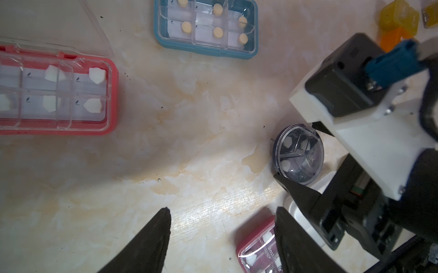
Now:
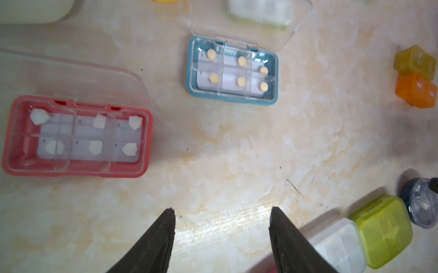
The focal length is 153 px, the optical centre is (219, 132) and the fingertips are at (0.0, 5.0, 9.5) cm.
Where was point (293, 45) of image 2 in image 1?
out of view
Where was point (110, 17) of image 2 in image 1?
out of view
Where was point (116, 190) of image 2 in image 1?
[81, 152]
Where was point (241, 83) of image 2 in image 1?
[218, 34]
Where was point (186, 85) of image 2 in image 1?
[155, 34]
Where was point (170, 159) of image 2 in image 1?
[143, 118]
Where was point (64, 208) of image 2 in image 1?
[21, 173]
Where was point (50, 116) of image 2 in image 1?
out of view
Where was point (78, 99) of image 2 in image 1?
[21, 44]
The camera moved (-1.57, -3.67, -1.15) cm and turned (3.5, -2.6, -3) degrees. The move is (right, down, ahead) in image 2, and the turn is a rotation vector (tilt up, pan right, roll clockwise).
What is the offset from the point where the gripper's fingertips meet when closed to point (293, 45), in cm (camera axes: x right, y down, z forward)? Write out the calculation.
Match in image 1: out of view, so can't triangulate
Depth ≈ 22.6 cm
Right of the camera ≈ 10.9 cm
Down from the camera ≈ -12.2 cm
Offset = (right, down, depth) - fingertips = (10.9, -12.2, 22.6) - (0.0, 5.0, 9.5) = (10.9, -17.2, 13.1) cm
Between the fingers? no
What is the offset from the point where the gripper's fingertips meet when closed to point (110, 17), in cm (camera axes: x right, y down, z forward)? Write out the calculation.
Match in image 1: out of view, so can't triangulate
Depth ≈ 17.0 cm
Right of the camera ≈ -12.1 cm
Down from the camera ≈ -12.1 cm
Offset = (right, down, depth) - fingertips = (-12.1, -12.1, 17.0) - (0.0, 5.0, 9.5) = (-12.1, -17.1, 7.5) cm
Between the fingers? no
